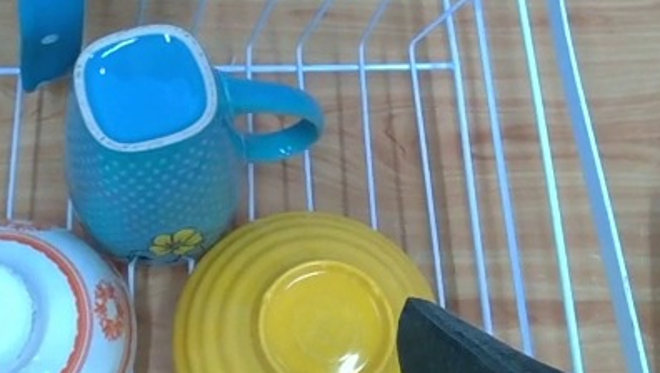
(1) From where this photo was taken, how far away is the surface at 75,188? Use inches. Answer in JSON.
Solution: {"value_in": 11}
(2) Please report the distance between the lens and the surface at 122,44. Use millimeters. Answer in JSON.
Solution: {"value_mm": 257}
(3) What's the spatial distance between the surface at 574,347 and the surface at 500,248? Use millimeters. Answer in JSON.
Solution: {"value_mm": 60}
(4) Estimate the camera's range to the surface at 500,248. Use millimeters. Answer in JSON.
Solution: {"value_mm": 400}
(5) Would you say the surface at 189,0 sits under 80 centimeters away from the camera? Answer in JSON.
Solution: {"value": true}
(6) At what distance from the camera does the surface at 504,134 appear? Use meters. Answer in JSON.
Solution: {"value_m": 0.43}
